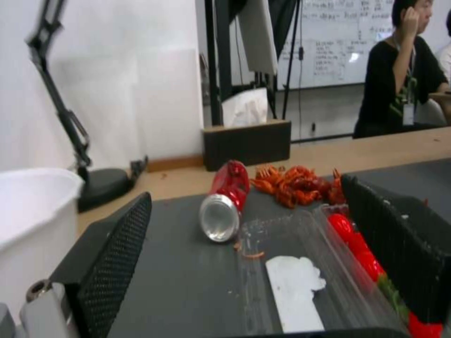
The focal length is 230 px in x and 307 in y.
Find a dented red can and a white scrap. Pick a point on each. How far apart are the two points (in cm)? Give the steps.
Dented red can: pixel (226, 199), depth: about 31.0 cm
White scrap: pixel (295, 291), depth: about 23.1 cm
Difference in the image plane: about 9.3 cm
Depth difference = 31.0 - 23.1 = 7.9 cm
Total distance = sqrt(difference in the image plane^2 + depth difference^2) = sqrt(9.3^2 + 7.9^2) = 12.2 cm
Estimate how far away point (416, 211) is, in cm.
8.2
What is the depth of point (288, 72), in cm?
220.3
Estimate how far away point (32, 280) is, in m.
0.21
